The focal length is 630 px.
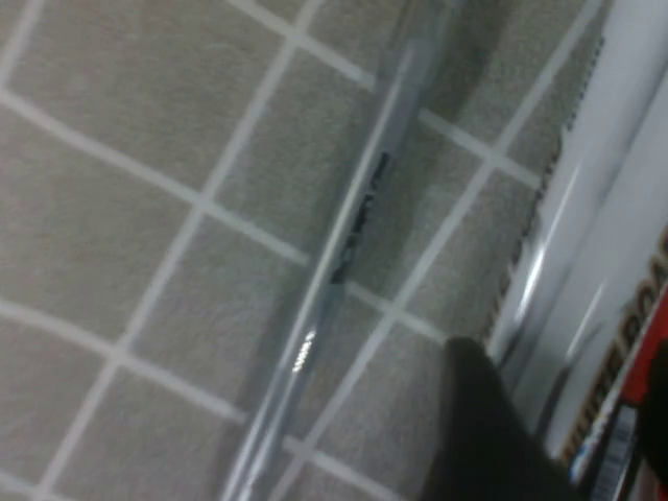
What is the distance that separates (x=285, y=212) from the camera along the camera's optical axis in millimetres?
142

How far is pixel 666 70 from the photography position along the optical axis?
10.7 cm

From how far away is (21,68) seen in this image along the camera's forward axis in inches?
5.34

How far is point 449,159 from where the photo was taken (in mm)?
139

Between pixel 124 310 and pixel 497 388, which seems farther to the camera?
pixel 124 310

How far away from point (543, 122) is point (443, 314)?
1.88 inches

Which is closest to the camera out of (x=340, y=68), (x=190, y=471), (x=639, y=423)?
(x=639, y=423)

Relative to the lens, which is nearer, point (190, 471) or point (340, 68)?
point (340, 68)

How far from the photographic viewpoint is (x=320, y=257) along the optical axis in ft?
0.47

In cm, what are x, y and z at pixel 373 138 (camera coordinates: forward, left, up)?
(13.8, -1.0, 2.6)

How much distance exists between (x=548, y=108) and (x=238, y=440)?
0.10 metres

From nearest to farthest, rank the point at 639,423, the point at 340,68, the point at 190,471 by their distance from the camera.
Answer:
the point at 639,423 → the point at 340,68 → the point at 190,471

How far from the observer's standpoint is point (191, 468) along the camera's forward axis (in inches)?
6.13

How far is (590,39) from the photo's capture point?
0.436 feet

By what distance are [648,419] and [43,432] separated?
0.13 m

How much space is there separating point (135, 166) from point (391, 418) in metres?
0.08

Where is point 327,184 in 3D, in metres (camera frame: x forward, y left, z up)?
(0.140, 0.000, 0.016)

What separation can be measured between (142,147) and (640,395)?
0.11 m

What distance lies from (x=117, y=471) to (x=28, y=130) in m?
0.08

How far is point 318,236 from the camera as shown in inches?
5.63

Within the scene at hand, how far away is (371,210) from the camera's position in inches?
5.53

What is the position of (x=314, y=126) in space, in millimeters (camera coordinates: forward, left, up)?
(138, 2, 29)
